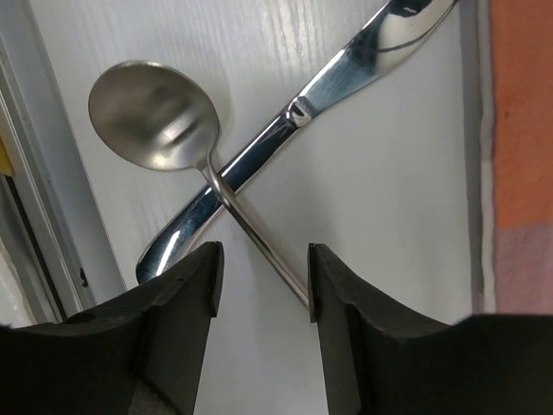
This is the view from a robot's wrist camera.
What's the z-distance of the point at (306, 150) from the camera? Tell me briefly. Answer: It's roughly 0.168 m from the lens.
Measure the straight-line distance from the point at (73, 83) to the point at (265, 152). Tell me briefly. Answer: It comes to 0.088 m.
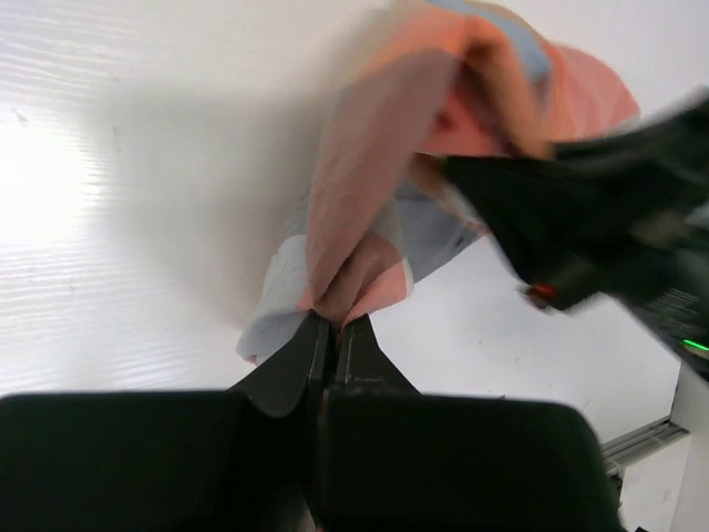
What's the z-distance of the point at (462, 191) from the camera? Tell me briefly. Answer: It's roughly 0.248 m from the lens.
Measure the straight-line distance from the point at (462, 191) to the point at (70, 161). Tell me briefly. Answer: It comes to 0.222 m.
